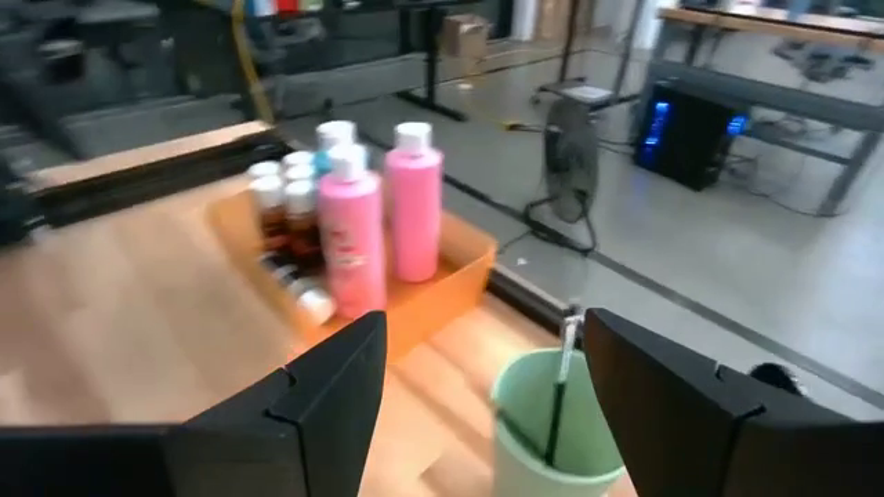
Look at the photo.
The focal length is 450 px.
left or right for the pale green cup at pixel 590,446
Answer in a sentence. The side of the gripper that the pale green cup at pixel 590,446 is on is the right.
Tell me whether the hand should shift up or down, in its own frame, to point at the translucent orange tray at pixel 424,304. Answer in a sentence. In the tool frame, pointing straight at the translucent orange tray at pixel 424,304 requires the gripper to move down.
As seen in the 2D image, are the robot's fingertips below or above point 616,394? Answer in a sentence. In the 2D image, the robot's fingertips are above point 616,394.
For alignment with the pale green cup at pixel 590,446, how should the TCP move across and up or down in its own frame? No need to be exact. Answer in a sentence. The in-plane displacement from the gripper axis to the pale green cup at pixel 590,446 amounts to 0.07 m right and 0.15 m down.
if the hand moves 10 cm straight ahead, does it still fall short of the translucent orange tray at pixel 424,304 Yes
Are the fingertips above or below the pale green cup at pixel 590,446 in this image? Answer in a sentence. The fingertips appear above the pale green cup at pixel 590,446 in the image.
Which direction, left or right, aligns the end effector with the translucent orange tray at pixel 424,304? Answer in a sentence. Relative to my fingers, the translucent orange tray at pixel 424,304 is on my left.
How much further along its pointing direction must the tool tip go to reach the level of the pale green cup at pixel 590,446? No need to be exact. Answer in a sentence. Counting only the direction the gripper points, the pale green cup at pixel 590,446 is ahead of the jaw tips by 0.11 m.
